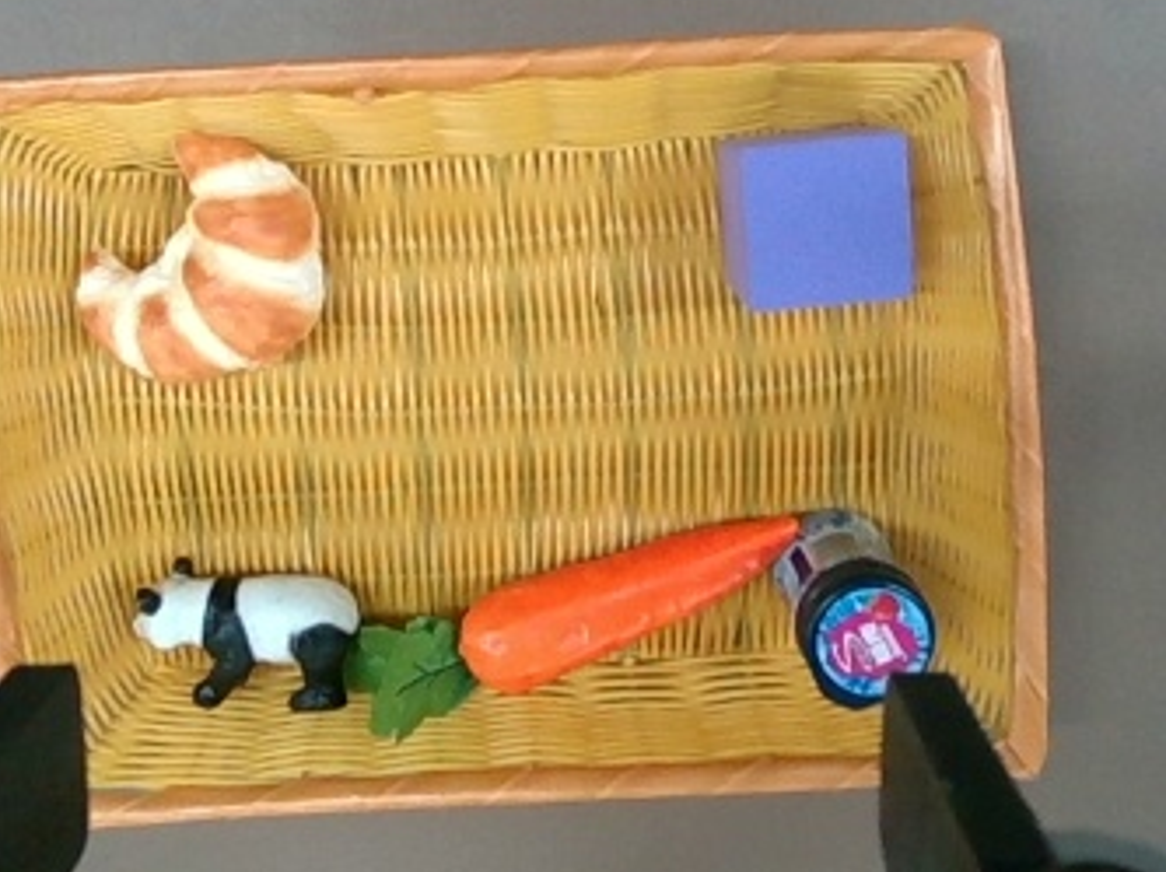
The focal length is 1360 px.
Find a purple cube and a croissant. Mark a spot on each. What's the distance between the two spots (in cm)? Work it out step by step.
Purple cube: pixel (817, 208), depth ≈ 48.8 cm
Croissant: pixel (225, 302), depth ≈ 50.6 cm
Difference in the image plane ≈ 22.0 cm
Depth difference = 50.6 − 48.8 = 1.8 cm
Total distance = √(difference in the image plane² + depth difference²) = √(22.0² + 1.8²) = 22.1 cm
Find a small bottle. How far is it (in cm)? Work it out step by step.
Position in the image: (863, 618)
Edges: (799, 636), (902, 570)
Apparent span = √((902 − 799)² + (636 − 570)²) = 122 px
Actual span ≈ 4.4 cm
Distance from the camera = focal length × actual span / apparent span = 1360 × 4.4 / 122 = 49.0 cm
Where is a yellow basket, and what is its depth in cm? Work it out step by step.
Position in the image: (537, 383)
Edges: (467, 57), (508, 798)
Apparent span = √((508 − 467)² + (798 − 57)²) = 742 px
Actual span ≈ 27.8 cm
Distance from the camera = focal length × actual span / apparent span = 1360 × 27.8 / 742 = 51.0 cm
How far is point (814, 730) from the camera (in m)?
0.529
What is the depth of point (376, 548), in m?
0.563
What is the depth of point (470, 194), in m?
0.550
